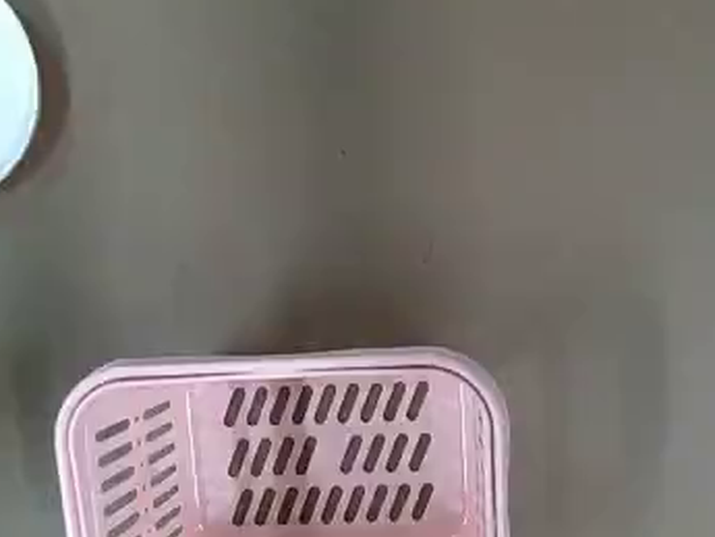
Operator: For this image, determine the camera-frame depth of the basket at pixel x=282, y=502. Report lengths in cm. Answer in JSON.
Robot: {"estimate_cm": 64.0}
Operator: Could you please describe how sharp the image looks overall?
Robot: Somewhat soft and blurry
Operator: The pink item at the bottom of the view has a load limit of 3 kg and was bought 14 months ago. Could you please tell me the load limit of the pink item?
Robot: The load limit of the pink item is 3 kg.
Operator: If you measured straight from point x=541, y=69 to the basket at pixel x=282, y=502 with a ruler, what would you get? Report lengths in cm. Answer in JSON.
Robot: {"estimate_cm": 39.0}
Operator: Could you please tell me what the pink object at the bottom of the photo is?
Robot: A plastic basket
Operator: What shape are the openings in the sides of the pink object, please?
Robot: Slanted, elongated slots
